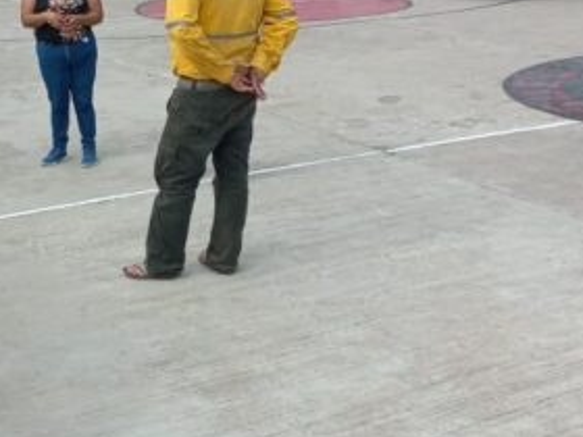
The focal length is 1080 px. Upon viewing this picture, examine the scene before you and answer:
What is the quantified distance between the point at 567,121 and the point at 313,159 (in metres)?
2.09

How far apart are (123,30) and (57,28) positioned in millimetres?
5898

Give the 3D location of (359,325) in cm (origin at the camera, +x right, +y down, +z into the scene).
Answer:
(27, 45, 476)

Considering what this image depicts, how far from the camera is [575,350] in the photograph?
460 cm

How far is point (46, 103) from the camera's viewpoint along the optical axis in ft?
28.8

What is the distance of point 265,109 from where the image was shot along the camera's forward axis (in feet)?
28.1

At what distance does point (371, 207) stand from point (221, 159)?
1.38m

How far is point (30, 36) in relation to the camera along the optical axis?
12.1m

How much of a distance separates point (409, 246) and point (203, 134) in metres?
1.32

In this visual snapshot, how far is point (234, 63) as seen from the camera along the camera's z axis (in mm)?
4913

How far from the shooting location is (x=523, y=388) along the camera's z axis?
428 cm

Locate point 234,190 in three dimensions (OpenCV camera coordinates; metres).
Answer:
(-0.28, -0.14, 5.18)

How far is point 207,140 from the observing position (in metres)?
5.01

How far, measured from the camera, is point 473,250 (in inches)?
222

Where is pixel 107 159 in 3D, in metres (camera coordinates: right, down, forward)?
(-1.24, -0.40, 7.20)

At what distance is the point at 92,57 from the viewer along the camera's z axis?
6934 millimetres
